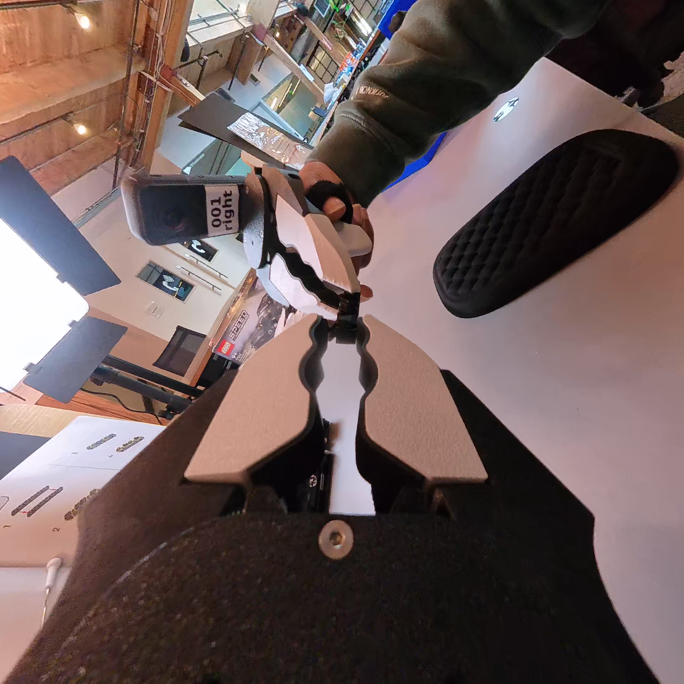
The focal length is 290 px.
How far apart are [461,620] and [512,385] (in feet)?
0.673

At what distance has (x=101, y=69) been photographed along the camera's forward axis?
3.542 m

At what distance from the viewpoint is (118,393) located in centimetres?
314.9

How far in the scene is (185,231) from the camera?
8.72 inches

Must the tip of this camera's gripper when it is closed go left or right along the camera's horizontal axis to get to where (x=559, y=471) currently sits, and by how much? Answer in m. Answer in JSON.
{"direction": "right", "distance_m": 0.128}

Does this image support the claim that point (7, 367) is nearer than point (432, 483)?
No

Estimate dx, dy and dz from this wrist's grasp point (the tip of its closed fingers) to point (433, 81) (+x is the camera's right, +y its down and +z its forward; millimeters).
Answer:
(75, -202, 89)

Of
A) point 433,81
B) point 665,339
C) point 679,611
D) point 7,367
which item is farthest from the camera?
point 7,367

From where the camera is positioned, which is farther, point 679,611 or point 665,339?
point 665,339

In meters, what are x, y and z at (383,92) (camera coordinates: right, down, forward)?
(0.034, -0.209, 0.240)

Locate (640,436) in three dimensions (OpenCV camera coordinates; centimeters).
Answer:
(15.4, 4.9, 14.8)

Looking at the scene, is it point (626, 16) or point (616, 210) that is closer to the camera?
point (616, 210)

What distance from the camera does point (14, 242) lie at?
0.461 meters

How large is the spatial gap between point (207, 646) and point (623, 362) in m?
0.227

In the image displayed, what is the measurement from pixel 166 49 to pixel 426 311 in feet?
20.034

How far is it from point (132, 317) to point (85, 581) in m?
5.588

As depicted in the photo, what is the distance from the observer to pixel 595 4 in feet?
0.696

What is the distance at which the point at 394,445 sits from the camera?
2.74 inches

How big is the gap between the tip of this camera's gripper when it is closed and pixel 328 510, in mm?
248

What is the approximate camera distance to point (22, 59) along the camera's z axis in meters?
2.903

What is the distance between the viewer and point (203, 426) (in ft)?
0.242

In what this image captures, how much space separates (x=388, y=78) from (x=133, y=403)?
395.6 centimetres

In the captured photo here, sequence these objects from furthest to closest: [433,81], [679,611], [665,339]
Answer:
1. [433,81]
2. [665,339]
3. [679,611]

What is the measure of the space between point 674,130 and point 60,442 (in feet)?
2.353

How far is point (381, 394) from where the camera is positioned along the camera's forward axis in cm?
8.4

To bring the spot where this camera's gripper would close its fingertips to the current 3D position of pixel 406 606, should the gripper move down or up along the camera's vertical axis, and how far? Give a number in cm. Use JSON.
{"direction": "down", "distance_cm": 4.8}

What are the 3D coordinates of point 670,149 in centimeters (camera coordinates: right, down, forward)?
(22.3, -13.0, 19.4)
